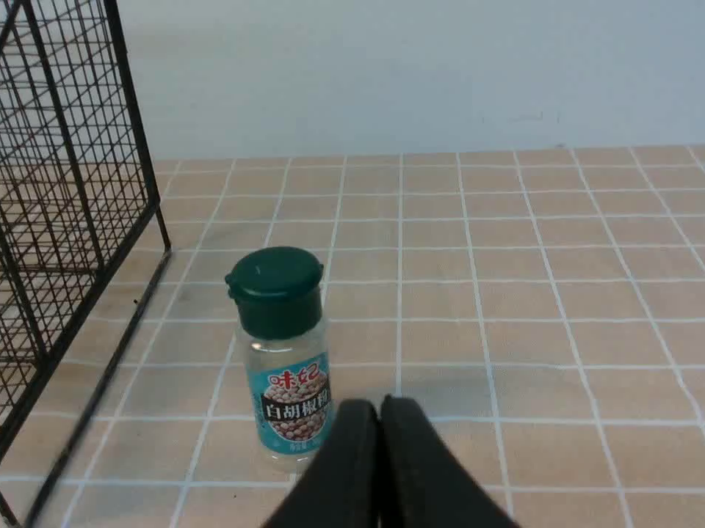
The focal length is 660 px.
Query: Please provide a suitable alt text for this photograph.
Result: A small seasoning jar with a dark green lid stands on a beige tiled surface near a black wire mesh frame, with a dark gripper in the foreground.
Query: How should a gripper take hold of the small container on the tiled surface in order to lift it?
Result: Gently, around its sides.
Query: In this image, which is closer: pixel 349,255 or the seasoning bottle at 283,352? Reply in plain English.
Result: The seasoning bottle at 283,352 is in front.
Query: how far pixel 349,255 from the seasoning bottle at 283,352
Answer in mm. Reply in plain English.
Result: I get 192 mm.
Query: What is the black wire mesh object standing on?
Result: The black wire mesh object is standing on the tiled surface.
